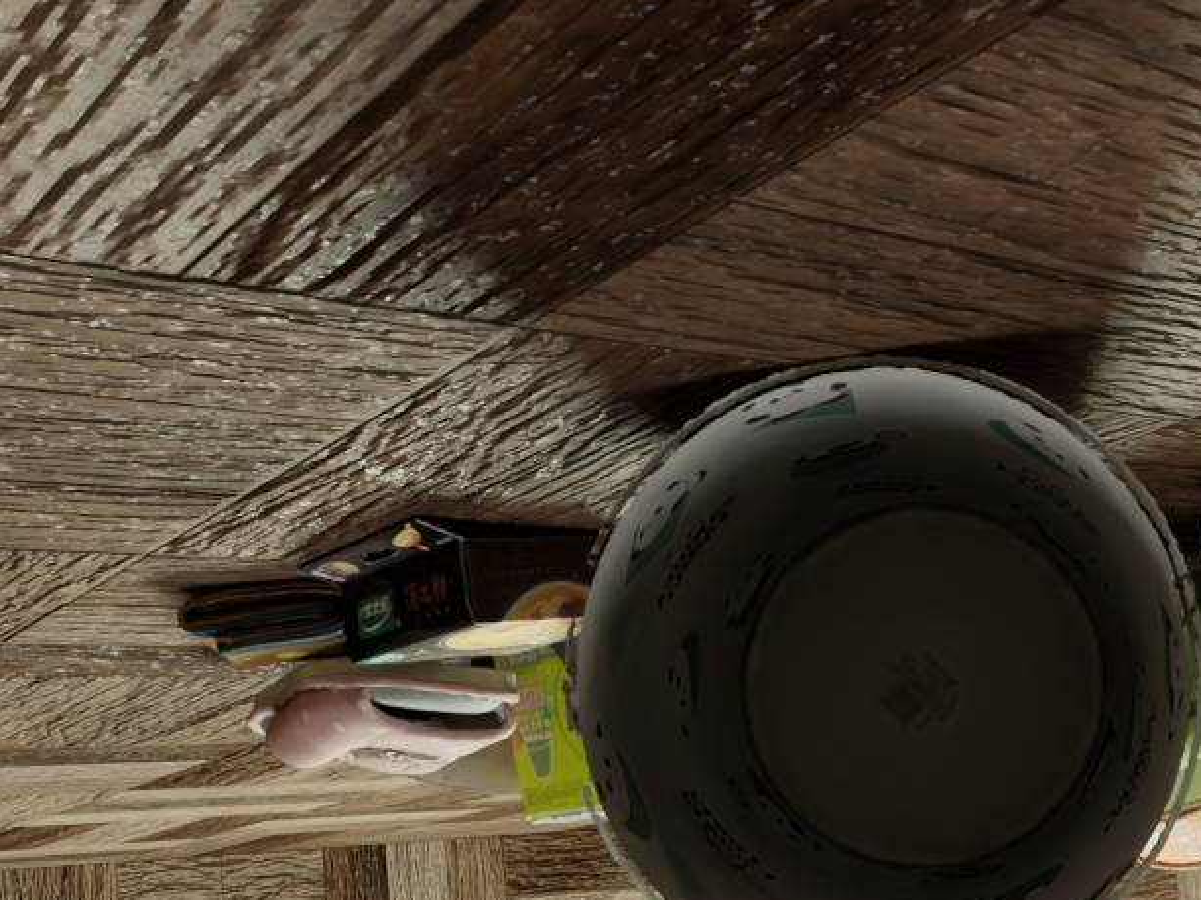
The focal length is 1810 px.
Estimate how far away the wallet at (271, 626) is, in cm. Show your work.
Edges: (180, 625), (343, 611)
Real span across the line of sight ≈ 8.7 cm
Span in the image = √((343 − 180)² + (625 − 611)²) = 164 px
Distance = focal length × real span / span in the image = 1810 × 8.7 / 164 = 96.0 cm
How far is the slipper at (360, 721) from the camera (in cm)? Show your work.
Edges: (250, 710), (514, 726)
Real span across the line of sight ≈ 15.2 cm
Span in the image = √((514 − 250)² + (726 − 710)²) = 264 px
Distance = focal length × real span / span in the image = 1810 × 15.2 / 264 = 104.2 cm
